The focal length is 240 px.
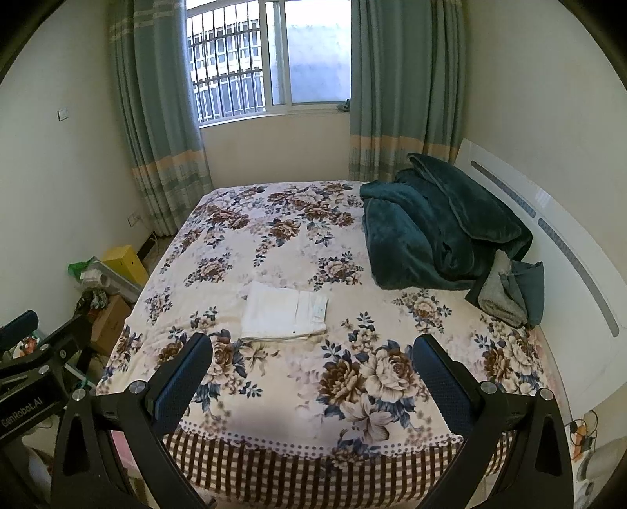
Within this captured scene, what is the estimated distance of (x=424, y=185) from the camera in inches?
41.39

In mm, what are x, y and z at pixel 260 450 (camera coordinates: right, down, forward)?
(-133, 489, 501)

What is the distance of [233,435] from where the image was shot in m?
0.531

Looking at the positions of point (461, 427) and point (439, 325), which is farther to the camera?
point (439, 325)

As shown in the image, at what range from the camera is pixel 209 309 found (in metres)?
0.866

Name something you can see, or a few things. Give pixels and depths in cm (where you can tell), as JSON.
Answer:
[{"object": "white headboard", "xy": [557, 243]}, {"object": "floral bedspread", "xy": [274, 251], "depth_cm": 110.3}, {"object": "dark green blanket", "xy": [439, 227], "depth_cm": 88.1}]

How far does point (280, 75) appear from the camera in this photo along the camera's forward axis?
1.363 meters

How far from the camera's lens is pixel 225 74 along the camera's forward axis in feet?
4.589

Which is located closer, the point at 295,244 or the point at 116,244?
the point at 295,244

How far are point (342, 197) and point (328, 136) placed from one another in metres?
0.567

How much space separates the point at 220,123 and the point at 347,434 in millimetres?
2018

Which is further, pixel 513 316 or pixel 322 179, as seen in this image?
pixel 322 179

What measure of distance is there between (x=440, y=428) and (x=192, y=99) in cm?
230.6

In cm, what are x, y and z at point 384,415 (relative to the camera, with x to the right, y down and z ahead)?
(21.0, 41.7, 56.9)

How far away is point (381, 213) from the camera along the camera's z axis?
102.9 centimetres

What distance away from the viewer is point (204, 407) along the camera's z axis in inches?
23.19

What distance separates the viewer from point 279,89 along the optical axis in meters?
1.454

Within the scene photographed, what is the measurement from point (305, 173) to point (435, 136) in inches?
41.33
